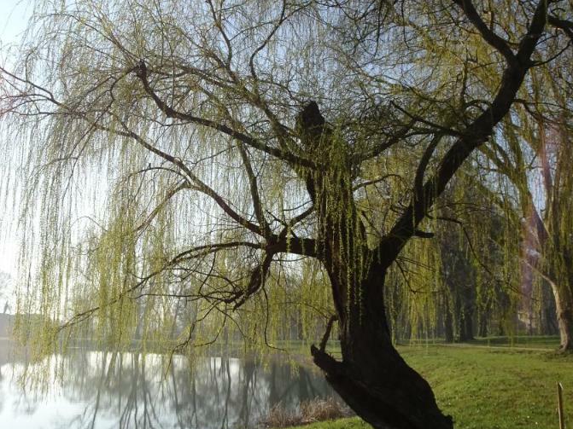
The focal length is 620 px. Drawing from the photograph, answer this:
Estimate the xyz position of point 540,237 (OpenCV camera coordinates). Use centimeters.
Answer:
(238, 20, 608)

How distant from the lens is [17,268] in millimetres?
4269

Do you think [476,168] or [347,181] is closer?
[347,181]

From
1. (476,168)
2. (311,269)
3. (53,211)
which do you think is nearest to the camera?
(53,211)

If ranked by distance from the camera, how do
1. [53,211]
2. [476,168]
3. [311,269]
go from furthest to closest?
[311,269], [476,168], [53,211]

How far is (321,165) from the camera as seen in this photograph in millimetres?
4477

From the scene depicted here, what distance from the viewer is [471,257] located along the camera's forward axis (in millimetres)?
6145

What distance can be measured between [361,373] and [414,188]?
2.07 meters

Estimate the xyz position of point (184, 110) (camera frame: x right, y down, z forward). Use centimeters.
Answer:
(-82, -84, 494)

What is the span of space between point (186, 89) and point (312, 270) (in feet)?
7.40

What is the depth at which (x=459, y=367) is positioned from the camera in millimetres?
18203

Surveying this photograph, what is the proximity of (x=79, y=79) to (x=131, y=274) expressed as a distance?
5.12ft

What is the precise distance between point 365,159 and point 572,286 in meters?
2.92

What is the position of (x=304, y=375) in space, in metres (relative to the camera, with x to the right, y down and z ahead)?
(0.57, 5.50, 21.82)

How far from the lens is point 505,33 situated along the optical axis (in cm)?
569

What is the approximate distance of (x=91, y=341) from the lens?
16.4ft

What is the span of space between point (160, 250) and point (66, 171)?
910mm

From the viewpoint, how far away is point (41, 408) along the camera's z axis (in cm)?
1956

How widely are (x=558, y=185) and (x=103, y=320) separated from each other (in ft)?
12.2

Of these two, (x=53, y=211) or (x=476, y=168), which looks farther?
(x=476, y=168)

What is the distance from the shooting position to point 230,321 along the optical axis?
20.0 feet

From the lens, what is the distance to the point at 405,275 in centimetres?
649

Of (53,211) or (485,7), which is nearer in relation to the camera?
(53,211)
